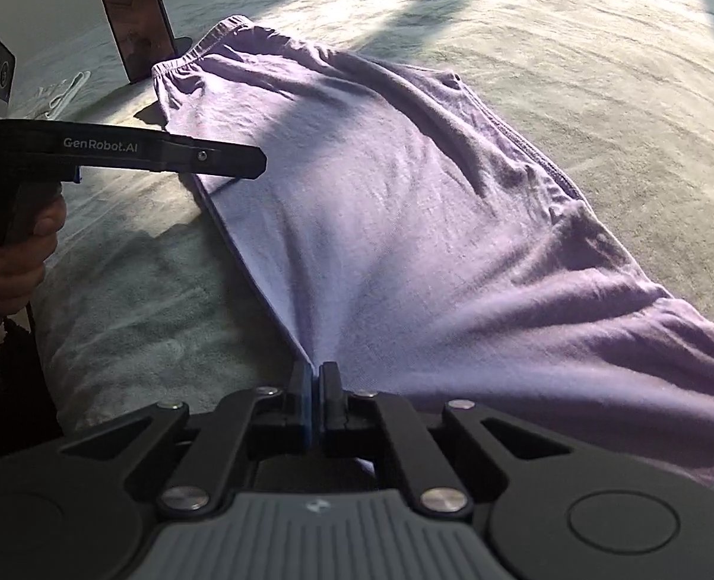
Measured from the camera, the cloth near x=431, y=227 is 20.7 centimeters away.
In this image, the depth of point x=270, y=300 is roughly 20.1 centimeters.
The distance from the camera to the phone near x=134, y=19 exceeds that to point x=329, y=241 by 18.8 centimeters.
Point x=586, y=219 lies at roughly 18.0 centimeters from the camera.
